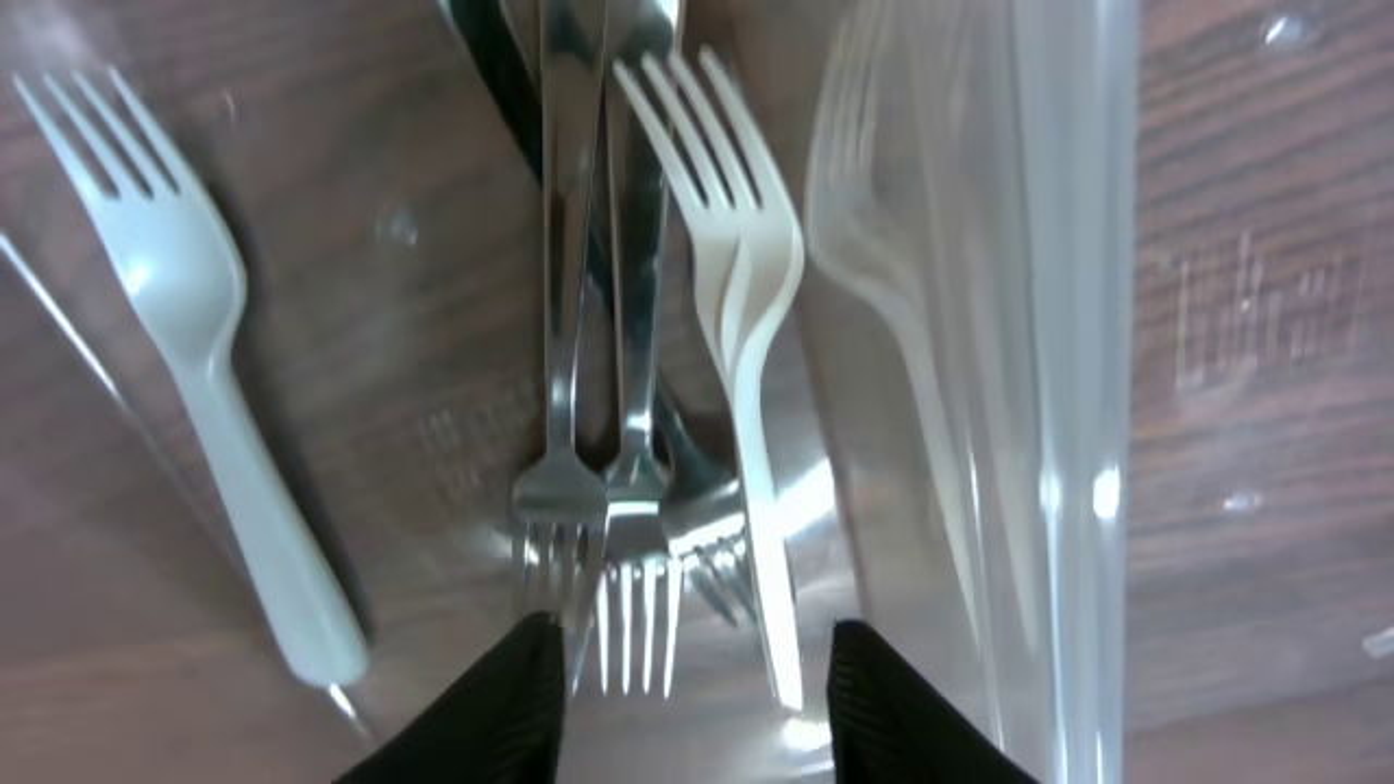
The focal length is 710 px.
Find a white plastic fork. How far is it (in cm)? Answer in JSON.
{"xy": [157, 221], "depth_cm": 13.9}
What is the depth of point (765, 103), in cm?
14.3
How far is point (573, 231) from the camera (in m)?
0.151
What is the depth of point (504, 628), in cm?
20.5
